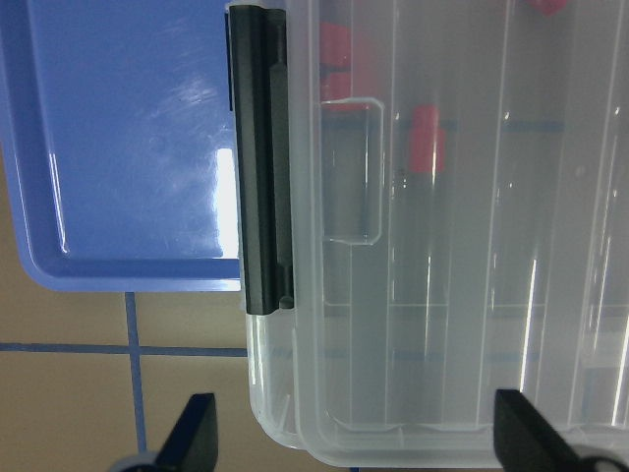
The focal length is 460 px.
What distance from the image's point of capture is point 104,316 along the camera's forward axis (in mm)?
475

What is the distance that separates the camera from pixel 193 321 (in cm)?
47.4

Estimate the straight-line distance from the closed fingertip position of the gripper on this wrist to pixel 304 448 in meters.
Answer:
0.162

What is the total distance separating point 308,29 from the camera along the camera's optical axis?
9.67 inches

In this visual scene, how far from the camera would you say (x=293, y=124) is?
0.260 meters

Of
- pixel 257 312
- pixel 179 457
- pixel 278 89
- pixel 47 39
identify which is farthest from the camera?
pixel 47 39

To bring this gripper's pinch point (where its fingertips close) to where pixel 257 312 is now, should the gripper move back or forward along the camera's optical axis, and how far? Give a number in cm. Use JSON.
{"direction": "forward", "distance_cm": 12.0}

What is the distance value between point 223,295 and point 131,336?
0.111 meters

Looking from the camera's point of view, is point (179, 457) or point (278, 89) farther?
point (278, 89)

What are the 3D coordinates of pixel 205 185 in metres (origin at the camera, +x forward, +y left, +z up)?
(0.438, 0.107, 0.050)

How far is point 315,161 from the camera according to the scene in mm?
260

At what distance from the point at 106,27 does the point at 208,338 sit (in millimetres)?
312

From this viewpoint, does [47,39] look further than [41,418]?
No

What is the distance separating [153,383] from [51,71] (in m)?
0.325

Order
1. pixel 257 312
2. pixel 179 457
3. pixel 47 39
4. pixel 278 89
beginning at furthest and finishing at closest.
1. pixel 47 39
2. pixel 257 312
3. pixel 278 89
4. pixel 179 457

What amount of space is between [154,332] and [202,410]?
1.229ft

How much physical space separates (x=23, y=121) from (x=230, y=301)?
25.2cm

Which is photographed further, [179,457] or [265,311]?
[265,311]

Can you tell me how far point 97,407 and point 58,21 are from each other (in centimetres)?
39.3

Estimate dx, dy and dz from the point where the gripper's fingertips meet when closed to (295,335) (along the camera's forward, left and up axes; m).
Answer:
(0.129, 0.026, -0.005)

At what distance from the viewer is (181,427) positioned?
12.4 centimetres

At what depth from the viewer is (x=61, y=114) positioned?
0.424 m

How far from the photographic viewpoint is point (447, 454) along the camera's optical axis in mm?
299

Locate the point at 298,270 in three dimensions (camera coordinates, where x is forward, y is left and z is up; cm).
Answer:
(27.7, 1.1, -2.0)

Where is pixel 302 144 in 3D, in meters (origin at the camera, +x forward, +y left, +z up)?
(0.261, 0.009, 0.054)

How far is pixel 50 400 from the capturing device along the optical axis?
1.645ft

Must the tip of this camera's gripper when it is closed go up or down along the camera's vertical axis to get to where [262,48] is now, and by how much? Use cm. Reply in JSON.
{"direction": "up", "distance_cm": 16.0}
